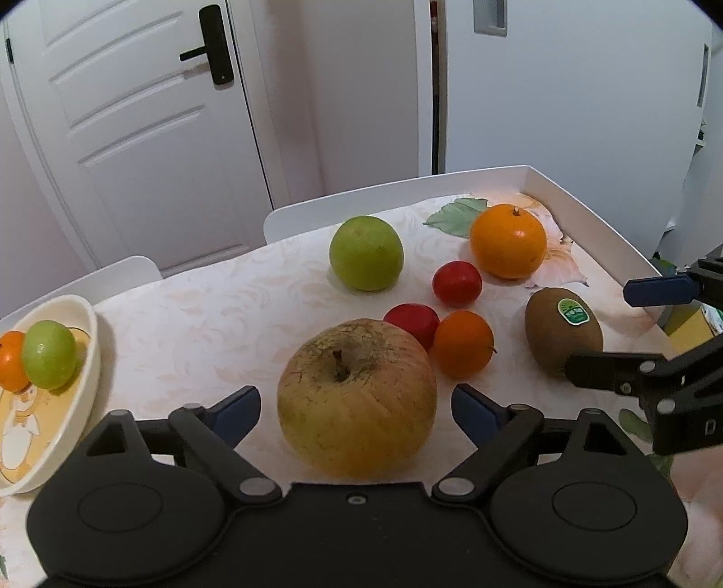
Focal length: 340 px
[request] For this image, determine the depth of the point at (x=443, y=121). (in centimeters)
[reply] 32.2
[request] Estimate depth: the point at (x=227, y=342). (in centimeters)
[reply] 22.2
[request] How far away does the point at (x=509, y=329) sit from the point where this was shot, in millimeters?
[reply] 209
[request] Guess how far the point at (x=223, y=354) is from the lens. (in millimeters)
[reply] 215
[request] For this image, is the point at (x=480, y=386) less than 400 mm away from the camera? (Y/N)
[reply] Y.
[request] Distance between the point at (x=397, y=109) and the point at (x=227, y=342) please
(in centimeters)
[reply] 32.3
